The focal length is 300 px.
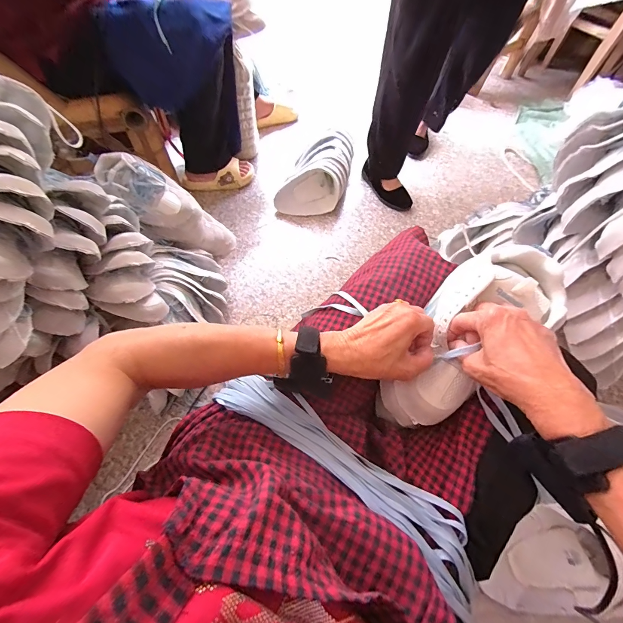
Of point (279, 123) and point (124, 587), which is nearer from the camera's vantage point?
point (124, 587)

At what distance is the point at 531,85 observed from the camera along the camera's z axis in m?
1.542

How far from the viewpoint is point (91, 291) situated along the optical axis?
0.603 m

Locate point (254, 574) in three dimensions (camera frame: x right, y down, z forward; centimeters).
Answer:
(-3.2, 14.8, 17.0)

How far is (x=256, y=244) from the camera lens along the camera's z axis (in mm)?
971

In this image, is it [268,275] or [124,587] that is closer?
[124,587]

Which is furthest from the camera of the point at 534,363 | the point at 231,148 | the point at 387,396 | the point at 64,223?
the point at 231,148

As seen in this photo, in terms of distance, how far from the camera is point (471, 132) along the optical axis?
1249 millimetres

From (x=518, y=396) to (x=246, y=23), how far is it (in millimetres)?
1131

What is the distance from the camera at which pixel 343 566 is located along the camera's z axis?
9.35 inches

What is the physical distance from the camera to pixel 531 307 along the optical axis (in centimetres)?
33.7

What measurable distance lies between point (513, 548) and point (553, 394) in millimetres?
557

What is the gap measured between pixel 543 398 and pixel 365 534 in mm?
179

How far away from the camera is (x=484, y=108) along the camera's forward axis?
52.45 inches

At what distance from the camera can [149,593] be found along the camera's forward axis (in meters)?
0.141

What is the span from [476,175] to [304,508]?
1270 millimetres

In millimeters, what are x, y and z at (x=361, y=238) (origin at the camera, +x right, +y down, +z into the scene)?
(165, -241, 990)

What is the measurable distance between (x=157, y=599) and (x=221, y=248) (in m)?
0.871

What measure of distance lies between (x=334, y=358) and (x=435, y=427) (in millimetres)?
178

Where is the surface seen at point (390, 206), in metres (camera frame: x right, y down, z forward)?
(0.277, -0.367, 1.049)

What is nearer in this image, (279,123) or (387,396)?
(387,396)

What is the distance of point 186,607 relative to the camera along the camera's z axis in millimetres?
148

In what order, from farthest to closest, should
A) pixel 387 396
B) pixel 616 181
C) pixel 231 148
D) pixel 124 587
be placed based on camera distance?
pixel 231 148
pixel 616 181
pixel 387 396
pixel 124 587
